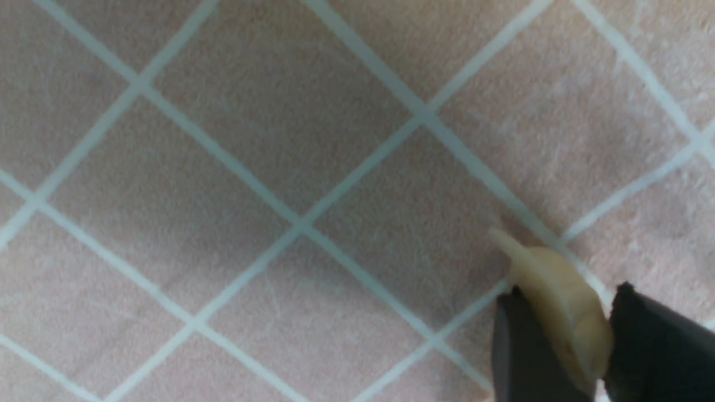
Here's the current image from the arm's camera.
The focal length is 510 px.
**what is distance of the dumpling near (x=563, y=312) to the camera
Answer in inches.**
4.1 in.

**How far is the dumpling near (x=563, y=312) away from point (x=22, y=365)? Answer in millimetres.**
143 mm.

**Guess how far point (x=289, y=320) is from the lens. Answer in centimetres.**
13.5 cm.

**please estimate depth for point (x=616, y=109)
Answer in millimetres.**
118 mm.

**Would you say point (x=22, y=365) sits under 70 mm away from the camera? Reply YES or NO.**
NO.

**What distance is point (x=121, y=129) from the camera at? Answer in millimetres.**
118 mm.

